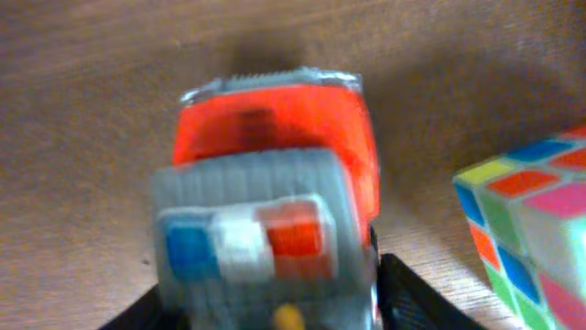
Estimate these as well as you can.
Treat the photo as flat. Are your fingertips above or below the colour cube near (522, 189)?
Below.
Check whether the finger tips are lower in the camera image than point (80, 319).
No.
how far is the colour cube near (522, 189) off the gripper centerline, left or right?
67 mm to the right.
